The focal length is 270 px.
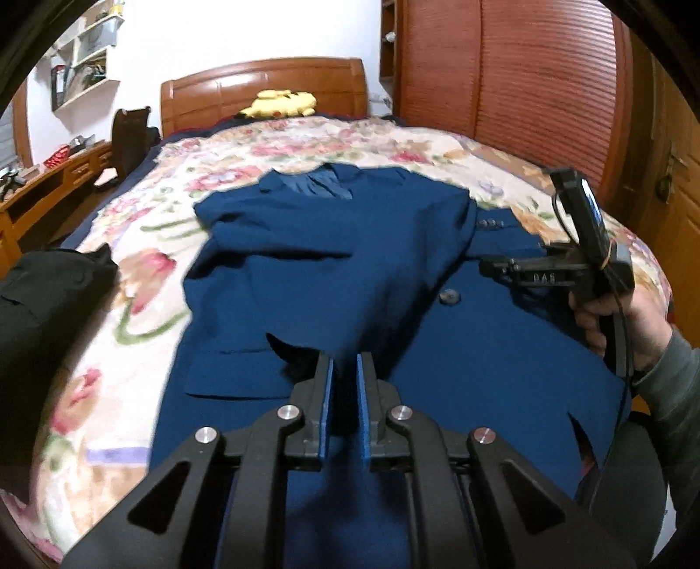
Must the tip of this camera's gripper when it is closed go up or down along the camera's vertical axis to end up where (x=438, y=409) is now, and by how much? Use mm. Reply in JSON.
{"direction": "down", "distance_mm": 39}

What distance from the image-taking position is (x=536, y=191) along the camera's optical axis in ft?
1.744

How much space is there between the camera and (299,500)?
10.8 centimetres

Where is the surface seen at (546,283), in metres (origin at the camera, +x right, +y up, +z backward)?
(0.173, 0.006, -0.188)

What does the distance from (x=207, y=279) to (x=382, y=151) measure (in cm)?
70.9

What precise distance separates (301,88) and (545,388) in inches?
77.64

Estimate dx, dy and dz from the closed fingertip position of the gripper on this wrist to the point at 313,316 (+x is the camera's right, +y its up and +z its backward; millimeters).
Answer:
(-20, 19, -28)

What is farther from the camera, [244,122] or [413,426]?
[244,122]

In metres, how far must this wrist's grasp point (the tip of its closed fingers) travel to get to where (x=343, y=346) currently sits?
0.010

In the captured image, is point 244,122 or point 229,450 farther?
point 244,122

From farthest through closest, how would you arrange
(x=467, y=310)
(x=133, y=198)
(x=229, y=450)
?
(x=133, y=198), (x=467, y=310), (x=229, y=450)

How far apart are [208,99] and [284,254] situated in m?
1.753

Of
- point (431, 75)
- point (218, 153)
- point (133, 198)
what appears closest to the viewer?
point (133, 198)

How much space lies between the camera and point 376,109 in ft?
5.826

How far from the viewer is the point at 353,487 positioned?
116mm

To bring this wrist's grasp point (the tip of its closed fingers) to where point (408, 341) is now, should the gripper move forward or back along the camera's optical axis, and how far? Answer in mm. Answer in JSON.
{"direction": "forward", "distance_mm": 64}

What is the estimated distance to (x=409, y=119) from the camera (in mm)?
1407

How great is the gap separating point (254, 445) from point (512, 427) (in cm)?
15.1

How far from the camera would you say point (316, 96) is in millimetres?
1482

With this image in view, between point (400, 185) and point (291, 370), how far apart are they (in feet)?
1.321

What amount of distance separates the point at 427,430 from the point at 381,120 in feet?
5.930

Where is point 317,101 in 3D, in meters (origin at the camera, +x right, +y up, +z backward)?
(-0.209, 1.287, -1.501)

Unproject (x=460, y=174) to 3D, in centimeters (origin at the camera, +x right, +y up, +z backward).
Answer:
(28.5, 29.5, -59.9)

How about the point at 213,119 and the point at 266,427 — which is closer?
the point at 266,427

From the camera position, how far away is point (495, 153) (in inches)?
27.05

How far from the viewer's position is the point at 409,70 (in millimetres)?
1212

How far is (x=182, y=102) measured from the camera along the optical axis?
1182 mm
